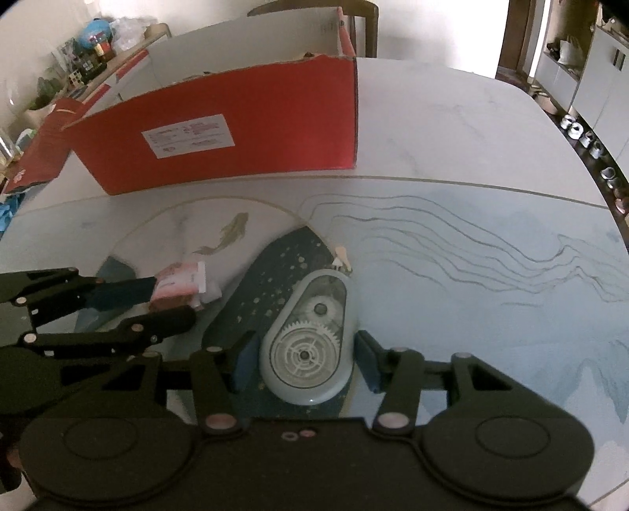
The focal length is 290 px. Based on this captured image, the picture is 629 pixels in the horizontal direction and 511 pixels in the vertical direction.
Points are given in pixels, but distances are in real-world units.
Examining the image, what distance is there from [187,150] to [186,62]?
21.8 cm

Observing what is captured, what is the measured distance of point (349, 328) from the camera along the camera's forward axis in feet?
0.457

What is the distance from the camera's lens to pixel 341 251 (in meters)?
0.207

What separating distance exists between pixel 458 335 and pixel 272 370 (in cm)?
12.0

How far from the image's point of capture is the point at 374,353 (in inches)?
4.23

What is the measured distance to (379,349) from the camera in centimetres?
10.9

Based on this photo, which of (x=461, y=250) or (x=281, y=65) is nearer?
(x=281, y=65)

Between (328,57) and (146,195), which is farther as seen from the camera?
(146,195)

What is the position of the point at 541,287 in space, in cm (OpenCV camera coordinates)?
(18.0, 1.5, 17.2)

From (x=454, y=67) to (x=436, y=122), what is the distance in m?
0.941

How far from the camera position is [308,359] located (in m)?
0.130

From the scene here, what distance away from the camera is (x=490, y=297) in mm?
176

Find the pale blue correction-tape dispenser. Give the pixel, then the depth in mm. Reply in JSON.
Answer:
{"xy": [309, 342], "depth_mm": 135}

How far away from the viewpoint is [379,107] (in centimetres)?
29.4

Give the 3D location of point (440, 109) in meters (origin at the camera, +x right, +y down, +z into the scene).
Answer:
(0.159, -0.189, 0.287)

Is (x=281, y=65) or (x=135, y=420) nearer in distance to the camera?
(x=135, y=420)

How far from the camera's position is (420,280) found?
190 mm

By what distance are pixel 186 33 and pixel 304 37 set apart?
0.161 m
